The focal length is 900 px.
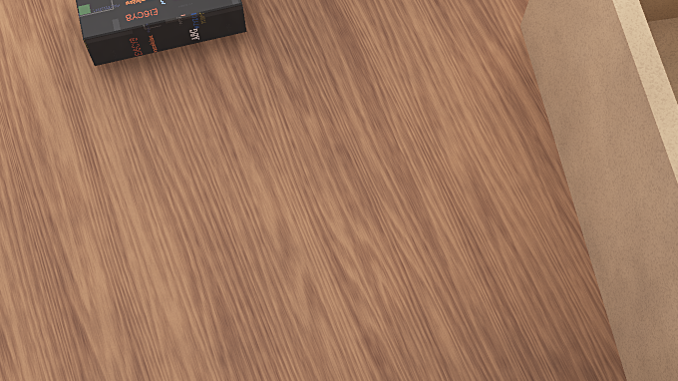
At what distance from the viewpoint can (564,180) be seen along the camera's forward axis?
495 millimetres

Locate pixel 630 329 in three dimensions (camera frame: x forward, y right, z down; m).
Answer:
(0.436, 0.140, 0.067)

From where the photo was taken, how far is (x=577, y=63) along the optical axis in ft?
1.48

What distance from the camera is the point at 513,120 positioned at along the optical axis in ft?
1.67

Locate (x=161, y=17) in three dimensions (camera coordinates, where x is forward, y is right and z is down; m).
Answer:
(0.499, -0.099, -0.096)

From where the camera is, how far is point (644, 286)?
0.41m

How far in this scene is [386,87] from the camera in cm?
51.7

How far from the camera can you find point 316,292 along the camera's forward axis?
46.7cm

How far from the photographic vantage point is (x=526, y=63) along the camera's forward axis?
0.52 metres

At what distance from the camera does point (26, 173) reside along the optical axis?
19.37 inches

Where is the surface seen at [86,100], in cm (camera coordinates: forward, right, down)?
(51.1, -14.4, -5.1)

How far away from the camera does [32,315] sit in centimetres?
46.0
